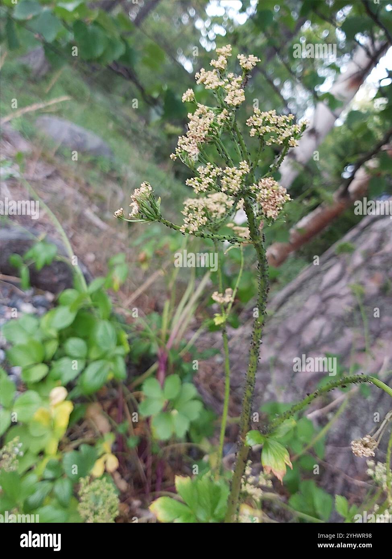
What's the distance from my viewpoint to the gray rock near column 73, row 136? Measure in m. 1.820 meters from the camera.
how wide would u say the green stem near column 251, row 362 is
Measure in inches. 0.3 inches wide.
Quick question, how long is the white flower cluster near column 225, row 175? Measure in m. It's 0.055 meters long.
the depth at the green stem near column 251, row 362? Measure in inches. Approximately 15.9 inches.
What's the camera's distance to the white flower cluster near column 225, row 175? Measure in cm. Close to 34.2 centimeters.
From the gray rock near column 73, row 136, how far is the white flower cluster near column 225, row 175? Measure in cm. About 169.6 centimeters.
